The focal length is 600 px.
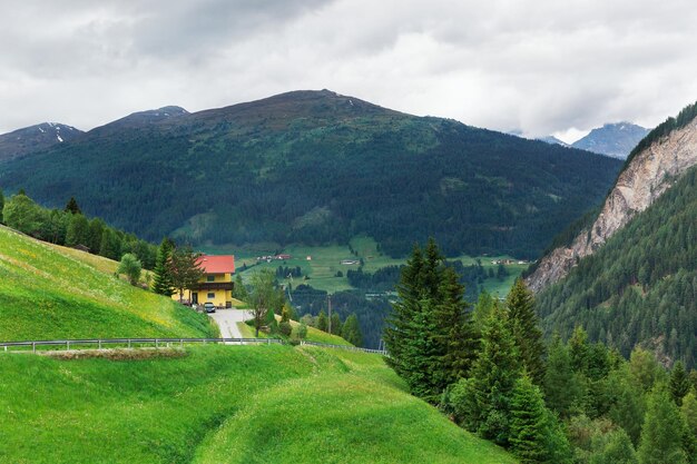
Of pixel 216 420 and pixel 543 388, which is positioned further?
pixel 543 388

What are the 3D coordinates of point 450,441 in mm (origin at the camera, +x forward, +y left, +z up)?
(47281, -7992, -16420)

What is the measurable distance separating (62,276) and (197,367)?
3175 cm

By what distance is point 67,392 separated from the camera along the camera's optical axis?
36.0m

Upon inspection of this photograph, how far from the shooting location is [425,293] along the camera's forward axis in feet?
213

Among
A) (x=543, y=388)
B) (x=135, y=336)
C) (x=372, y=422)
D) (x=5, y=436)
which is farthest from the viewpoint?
(x=543, y=388)

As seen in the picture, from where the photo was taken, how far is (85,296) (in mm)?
62406

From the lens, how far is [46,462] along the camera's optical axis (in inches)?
1115

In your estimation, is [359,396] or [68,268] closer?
[359,396]

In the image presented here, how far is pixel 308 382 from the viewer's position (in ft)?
173

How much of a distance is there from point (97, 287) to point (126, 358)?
32.4m

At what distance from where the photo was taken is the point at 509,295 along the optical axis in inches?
2844

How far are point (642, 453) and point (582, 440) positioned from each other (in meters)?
6.72

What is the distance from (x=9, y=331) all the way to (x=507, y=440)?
41.4 metres

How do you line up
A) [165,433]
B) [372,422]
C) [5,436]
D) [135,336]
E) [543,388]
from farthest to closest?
[543,388]
[135,336]
[372,422]
[165,433]
[5,436]

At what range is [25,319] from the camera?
48938 mm

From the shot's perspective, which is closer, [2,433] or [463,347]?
[2,433]

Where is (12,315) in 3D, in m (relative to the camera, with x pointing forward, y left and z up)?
(48.59, 27.06, -6.73)

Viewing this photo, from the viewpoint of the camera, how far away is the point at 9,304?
4981cm

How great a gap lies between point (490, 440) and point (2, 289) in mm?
43737

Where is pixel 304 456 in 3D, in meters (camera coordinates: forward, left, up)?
(39.19, 2.86, -14.62)

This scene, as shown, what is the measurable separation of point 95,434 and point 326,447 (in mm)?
15217

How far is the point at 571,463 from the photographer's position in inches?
2064
